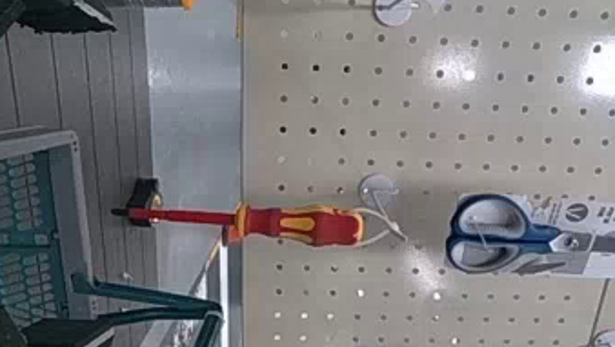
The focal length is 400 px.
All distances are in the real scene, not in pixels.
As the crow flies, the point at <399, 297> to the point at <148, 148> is 66.0cm.
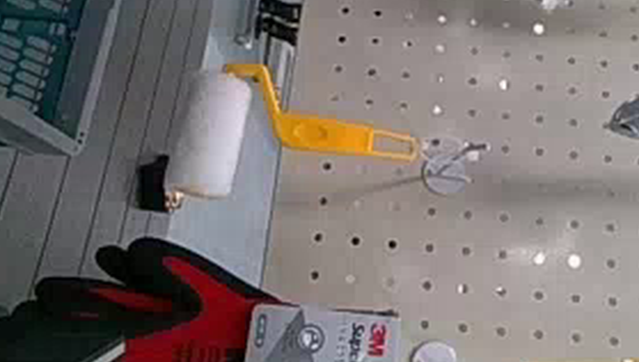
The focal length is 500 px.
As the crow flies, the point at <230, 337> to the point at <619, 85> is 37.2cm.
